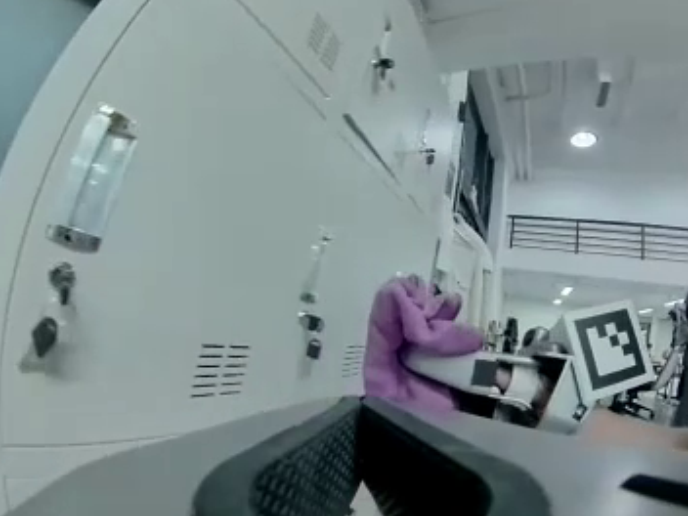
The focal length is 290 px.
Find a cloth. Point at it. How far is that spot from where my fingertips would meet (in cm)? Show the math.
Where the fingertips would meet: at (380, 390), depth ≈ 11.0 cm
Cloth: at (411, 317), depth ≈ 20.7 cm
Forward = object depth - fingertip depth = 20.7 - 11.0 = 9.7 cm
Right of the fingertips ≈ 2.9 cm
Down from the fingertips ≈ -0.8 cm
Straight-line distance = √(forward² + right² + down²) = √(9.7² + 2.9² + (-0.8)²) = 10.2 cm
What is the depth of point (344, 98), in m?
0.434
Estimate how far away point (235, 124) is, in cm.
27.8
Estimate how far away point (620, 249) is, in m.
5.204
